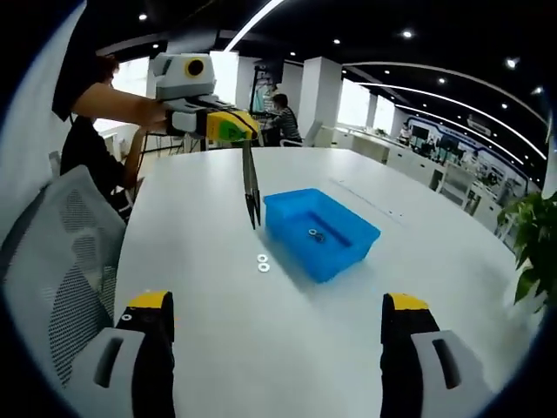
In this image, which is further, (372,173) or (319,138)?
(319,138)

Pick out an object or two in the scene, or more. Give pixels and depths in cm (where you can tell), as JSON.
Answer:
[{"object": "tweezers", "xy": [251, 186]}, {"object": "container", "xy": [348, 252], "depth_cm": 21.1}, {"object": "office chair", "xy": [61, 262]}]

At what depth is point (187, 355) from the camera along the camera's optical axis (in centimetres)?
12.3

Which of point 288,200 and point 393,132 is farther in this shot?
point 393,132

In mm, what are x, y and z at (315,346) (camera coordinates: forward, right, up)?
(152, 37, -139)

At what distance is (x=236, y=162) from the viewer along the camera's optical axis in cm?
64.4

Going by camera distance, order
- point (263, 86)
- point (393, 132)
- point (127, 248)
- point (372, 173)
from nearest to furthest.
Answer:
point (127, 248) < point (372, 173) < point (263, 86) < point (393, 132)

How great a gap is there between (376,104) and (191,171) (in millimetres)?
6507

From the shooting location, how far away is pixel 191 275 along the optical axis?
8.44 inches

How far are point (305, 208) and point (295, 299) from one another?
20.4 centimetres

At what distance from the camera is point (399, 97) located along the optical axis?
4.336 meters

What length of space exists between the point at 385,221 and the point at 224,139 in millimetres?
387

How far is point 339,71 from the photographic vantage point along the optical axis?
11.204 feet

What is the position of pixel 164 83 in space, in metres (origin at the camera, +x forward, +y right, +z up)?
(0.148, -0.141, 0.157)

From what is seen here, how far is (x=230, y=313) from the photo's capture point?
178mm

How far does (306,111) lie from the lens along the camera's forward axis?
3.975 metres

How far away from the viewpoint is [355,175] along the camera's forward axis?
667 millimetres

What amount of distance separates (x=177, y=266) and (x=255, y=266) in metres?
0.112
